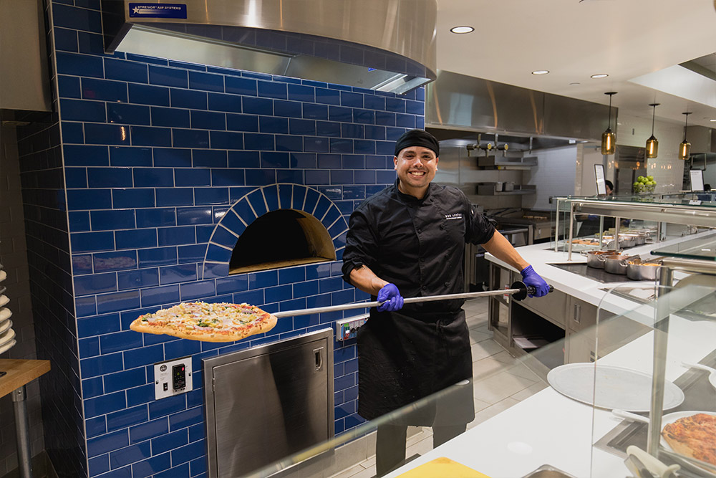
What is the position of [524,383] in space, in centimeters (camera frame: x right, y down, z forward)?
(135, 117, 375)

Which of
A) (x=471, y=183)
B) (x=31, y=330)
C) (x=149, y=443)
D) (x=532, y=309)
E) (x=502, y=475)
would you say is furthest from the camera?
(x=471, y=183)

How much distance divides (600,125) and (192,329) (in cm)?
614

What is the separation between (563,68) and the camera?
162 inches

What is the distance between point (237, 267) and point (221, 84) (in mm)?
1002

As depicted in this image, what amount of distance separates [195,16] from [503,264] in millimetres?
3572

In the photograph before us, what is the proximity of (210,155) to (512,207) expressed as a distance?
20.4ft

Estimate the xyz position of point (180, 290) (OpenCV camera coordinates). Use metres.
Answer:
(-0.88, 0.26, 2.28)

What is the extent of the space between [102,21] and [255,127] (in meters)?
0.80

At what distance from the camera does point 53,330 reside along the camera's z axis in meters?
2.47

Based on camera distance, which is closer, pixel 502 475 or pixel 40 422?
pixel 502 475

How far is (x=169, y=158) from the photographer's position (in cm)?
221

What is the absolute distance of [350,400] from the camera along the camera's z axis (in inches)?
116

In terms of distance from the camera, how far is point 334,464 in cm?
286

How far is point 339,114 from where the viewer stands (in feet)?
8.97

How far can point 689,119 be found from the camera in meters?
8.15

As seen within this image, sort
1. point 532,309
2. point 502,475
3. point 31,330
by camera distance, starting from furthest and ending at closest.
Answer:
point 532,309
point 31,330
point 502,475

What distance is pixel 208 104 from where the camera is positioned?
2.29 metres

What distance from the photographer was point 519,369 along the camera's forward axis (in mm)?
3979

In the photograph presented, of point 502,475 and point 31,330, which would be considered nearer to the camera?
point 502,475

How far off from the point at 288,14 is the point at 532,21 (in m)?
1.96

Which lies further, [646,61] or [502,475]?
[646,61]

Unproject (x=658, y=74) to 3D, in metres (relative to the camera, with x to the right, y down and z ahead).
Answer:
(3.37, -1.84, 5.17)
